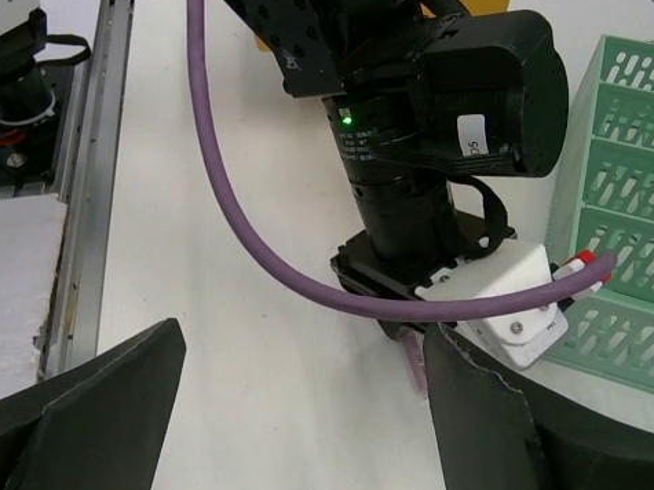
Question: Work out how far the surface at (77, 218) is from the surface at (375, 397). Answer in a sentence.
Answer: Taking depth into account, the surface at (77, 218) and the surface at (375, 397) are 0.334 metres apart.

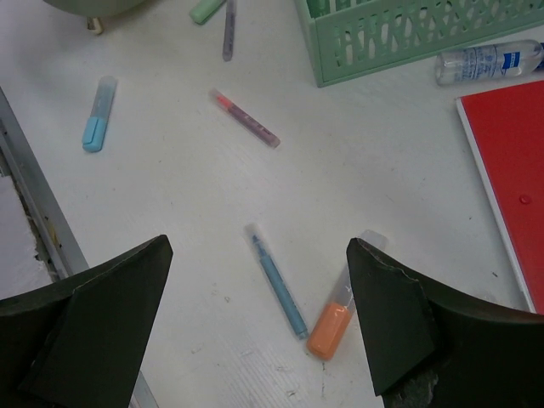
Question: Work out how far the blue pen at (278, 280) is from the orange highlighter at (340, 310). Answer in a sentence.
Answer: Taking depth into account, the blue pen at (278, 280) and the orange highlighter at (340, 310) are 0.062 metres apart.

